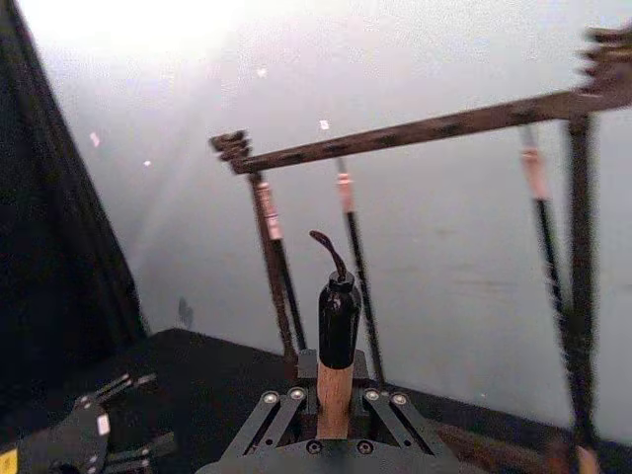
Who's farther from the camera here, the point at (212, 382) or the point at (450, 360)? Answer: The point at (212, 382).
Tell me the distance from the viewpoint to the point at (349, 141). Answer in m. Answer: 0.270 meters.
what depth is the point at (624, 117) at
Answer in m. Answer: 0.299 meters.
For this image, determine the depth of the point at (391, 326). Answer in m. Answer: 0.511 meters.
